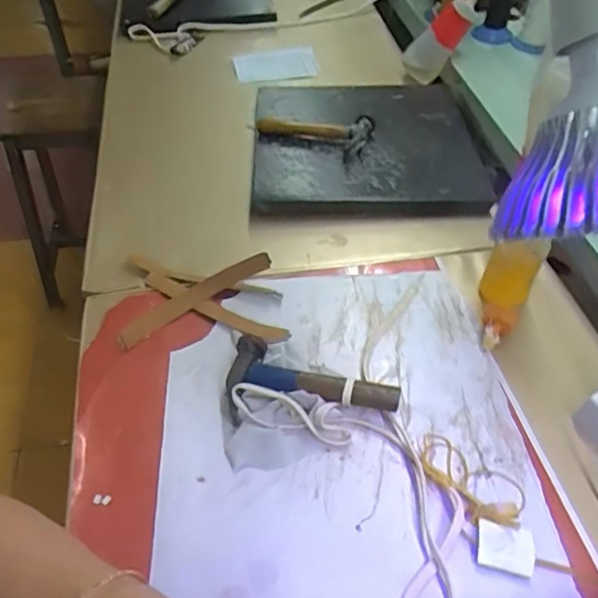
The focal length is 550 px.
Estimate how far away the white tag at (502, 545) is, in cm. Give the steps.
Edges: (477, 544), (536, 556)
Real size ≈ 4.6 cm
Size in the image = √((536 − 477)² + (556 − 544)²) = 60 px
Depth = focal length × real size ÷ size in the image = 550 × 4.6 ÷ 60 = 42.2 cm
